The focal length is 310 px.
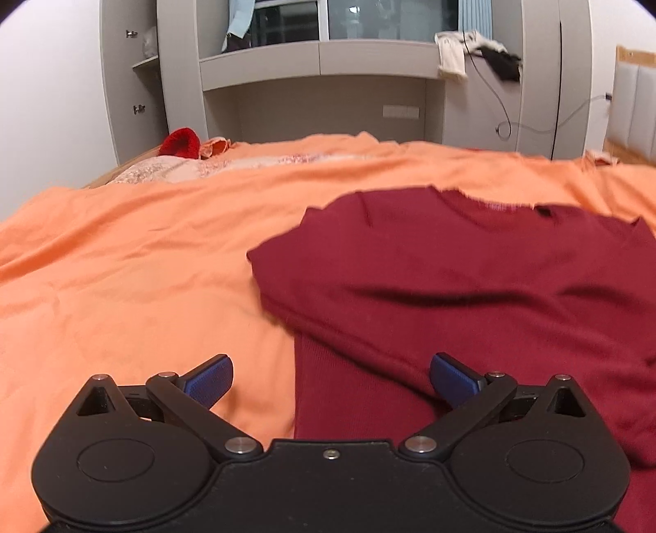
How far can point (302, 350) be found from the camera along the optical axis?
6.85 inches

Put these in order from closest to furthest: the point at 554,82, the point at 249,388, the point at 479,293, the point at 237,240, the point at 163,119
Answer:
the point at 249,388 < the point at 479,293 < the point at 237,240 < the point at 554,82 < the point at 163,119

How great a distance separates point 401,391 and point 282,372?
6.7 centimetres

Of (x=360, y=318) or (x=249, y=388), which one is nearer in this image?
(x=249, y=388)

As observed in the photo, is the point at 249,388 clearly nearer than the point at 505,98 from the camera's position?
Yes

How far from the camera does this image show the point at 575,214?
30.4 centimetres

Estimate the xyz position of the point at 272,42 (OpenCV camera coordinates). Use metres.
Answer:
(-0.483, -1.867, 1.828)

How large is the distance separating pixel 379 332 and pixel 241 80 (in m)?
1.767

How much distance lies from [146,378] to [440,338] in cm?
18.4

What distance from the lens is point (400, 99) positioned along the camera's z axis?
1855 millimetres

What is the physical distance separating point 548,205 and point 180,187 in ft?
1.859

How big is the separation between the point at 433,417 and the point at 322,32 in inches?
96.52

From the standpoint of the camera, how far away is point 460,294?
19.4 centimetres

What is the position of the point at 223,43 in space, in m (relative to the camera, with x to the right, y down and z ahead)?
(-0.723, -1.553, 1.451)

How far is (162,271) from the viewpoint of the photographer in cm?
27.7

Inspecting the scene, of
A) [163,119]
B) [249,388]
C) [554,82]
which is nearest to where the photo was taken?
[249,388]

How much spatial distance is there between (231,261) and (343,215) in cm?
12.3

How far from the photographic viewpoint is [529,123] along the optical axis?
1.365 meters

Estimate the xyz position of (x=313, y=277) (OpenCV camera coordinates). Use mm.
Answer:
(-15, -3, 227)

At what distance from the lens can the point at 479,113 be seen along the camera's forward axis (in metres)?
1.386

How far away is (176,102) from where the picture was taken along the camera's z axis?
143.8cm

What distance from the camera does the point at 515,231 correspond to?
0.978ft

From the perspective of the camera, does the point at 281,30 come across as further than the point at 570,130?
Yes
